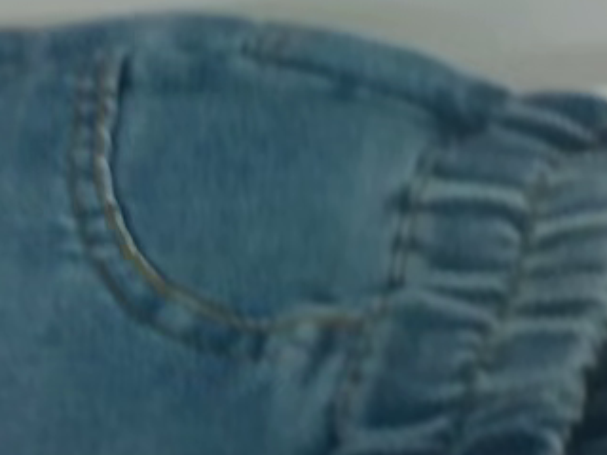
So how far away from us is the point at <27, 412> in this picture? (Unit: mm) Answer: 261 mm or so.
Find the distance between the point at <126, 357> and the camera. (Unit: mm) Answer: Approximately 257 mm.
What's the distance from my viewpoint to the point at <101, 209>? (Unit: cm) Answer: That's 28 cm.
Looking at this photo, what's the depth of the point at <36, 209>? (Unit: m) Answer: Around 0.28 m.
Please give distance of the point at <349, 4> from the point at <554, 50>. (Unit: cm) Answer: That's roughly 6 cm.
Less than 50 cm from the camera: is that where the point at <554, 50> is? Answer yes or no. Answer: Yes
